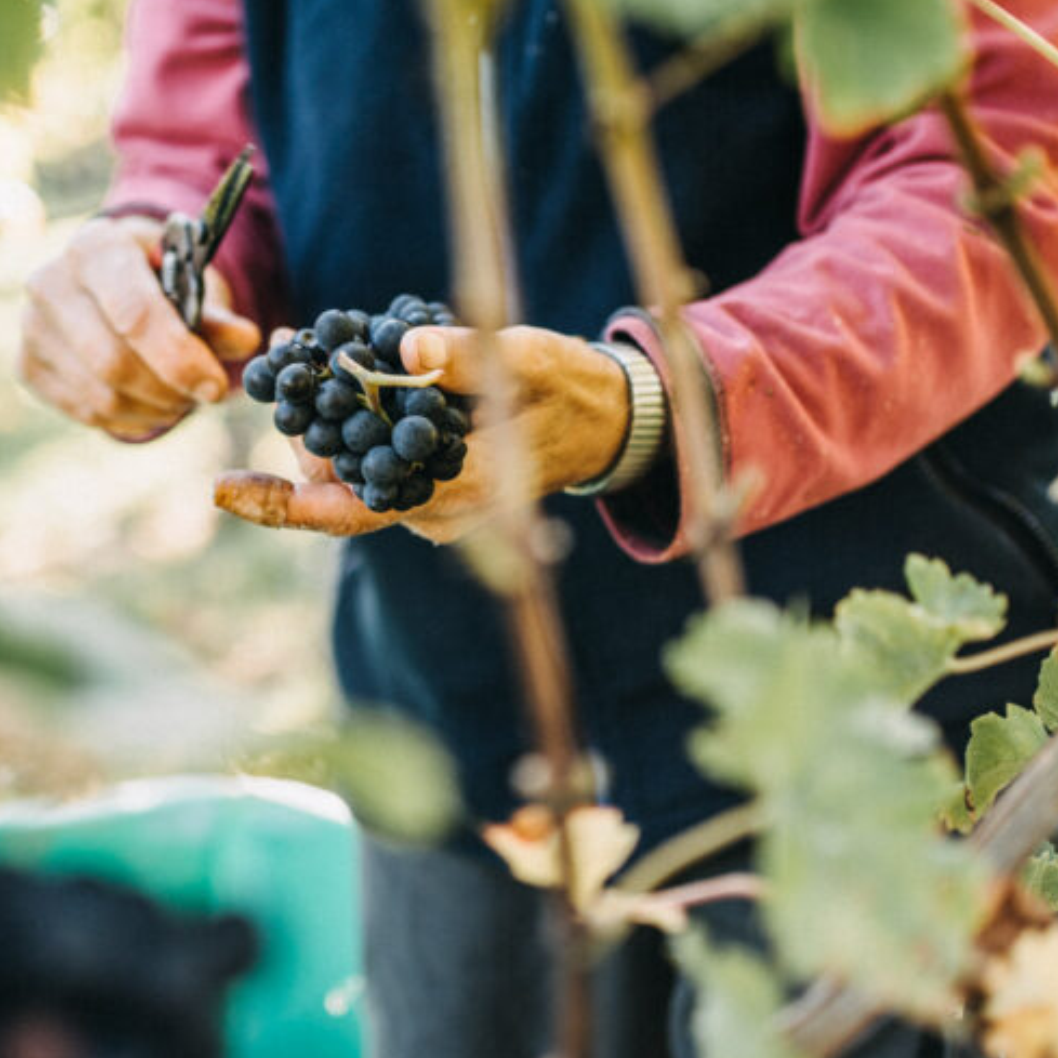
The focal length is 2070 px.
Prompt: Measure the width of the bunch of dark grapes at pixel <366, 403> from the image.
Response: about 3.3 in

Prompt: What is the distance between the pruning shears at pixel <200, 241> and the bunch of dark grapes at pixel <366, 403>, measured point to point?
Response: about 8.6 in

